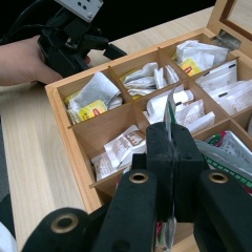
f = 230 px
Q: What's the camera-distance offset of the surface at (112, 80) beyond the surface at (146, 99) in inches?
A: The surface at (112, 80) is farther by 1.6 inches.
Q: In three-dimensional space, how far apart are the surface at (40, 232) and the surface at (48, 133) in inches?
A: About 11.4 inches.
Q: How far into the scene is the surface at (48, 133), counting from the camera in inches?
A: 13.0 inches or so.
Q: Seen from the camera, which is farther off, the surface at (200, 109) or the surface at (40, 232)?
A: The surface at (200, 109), I'd say.
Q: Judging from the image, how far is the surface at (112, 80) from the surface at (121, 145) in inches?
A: Around 3.6 inches.
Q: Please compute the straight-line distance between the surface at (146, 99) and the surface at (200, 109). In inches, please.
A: Close to 2.3 inches.
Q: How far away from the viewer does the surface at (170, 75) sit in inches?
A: Depth: 10.7 inches.
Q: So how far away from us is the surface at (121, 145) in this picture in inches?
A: Its depth is about 9.5 inches.
